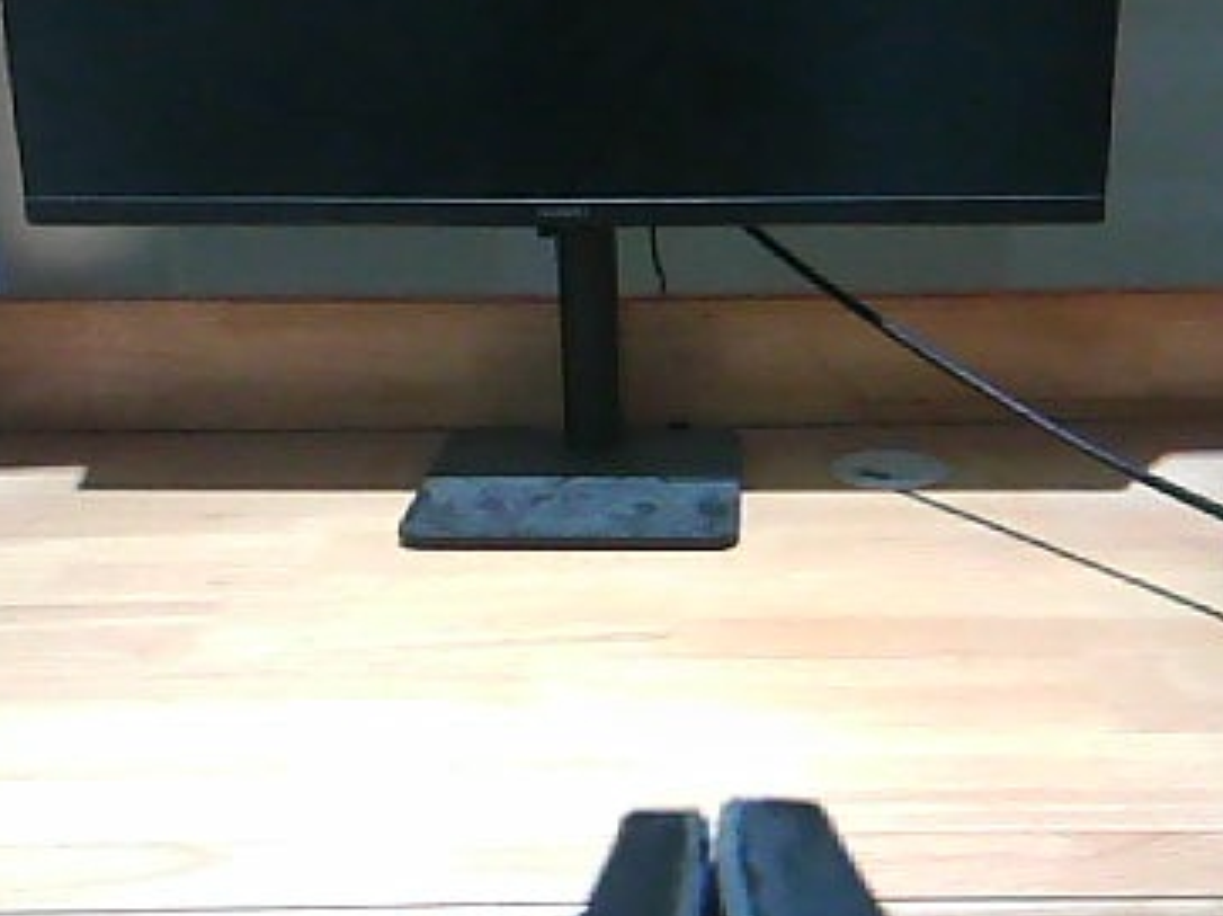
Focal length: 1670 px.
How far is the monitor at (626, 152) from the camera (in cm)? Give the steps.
True size: about 52.7 cm
Edges: (21, 152), (1109, 152)
Size in pixels = 1109 - 21 = 1088 px
Distance = focal length * true size / size in pixels = 1670 * 52.7 / 1088 = 80.9 cm
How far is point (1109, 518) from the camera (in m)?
0.873
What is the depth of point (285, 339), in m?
1.004
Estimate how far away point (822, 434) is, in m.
1.001
